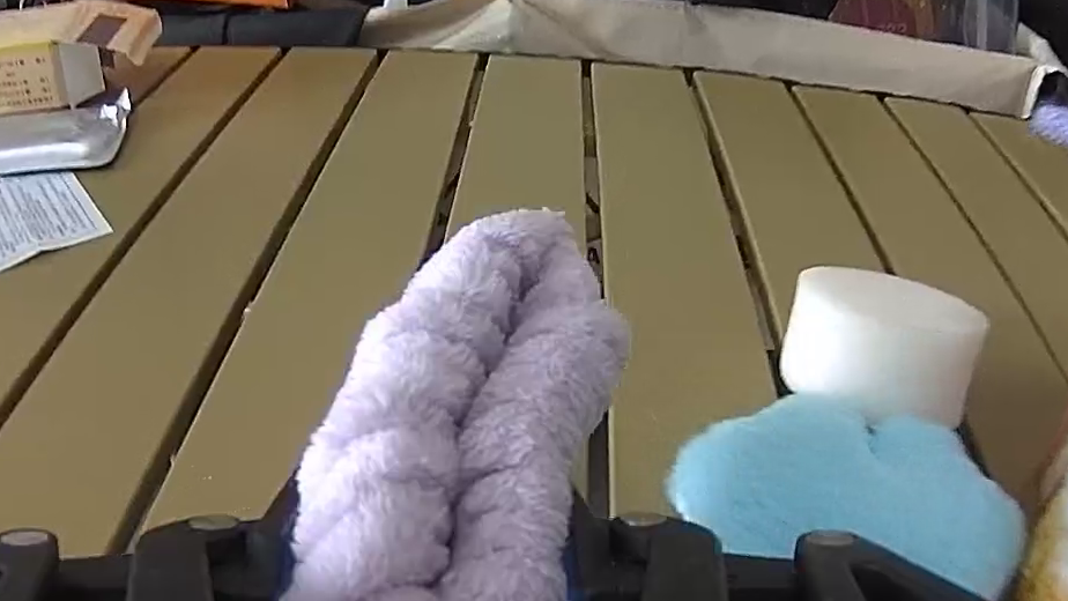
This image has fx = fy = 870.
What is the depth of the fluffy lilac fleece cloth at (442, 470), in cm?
11.9
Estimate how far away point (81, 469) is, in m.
0.228
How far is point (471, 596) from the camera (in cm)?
9.8
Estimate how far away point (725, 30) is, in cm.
49.8
